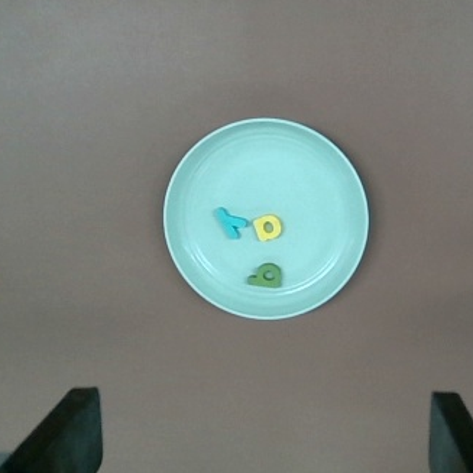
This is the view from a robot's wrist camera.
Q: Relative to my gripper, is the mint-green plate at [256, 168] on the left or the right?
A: I'm going with left.
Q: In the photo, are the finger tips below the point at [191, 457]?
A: No.
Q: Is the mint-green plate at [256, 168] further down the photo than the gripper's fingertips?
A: No.
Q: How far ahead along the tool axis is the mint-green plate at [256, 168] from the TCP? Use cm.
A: 39.8 centimeters ahead.
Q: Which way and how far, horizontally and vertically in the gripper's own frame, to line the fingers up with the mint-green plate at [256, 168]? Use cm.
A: Move the gripper 3.5 centimeters to the left and 4.6 centimeters up.
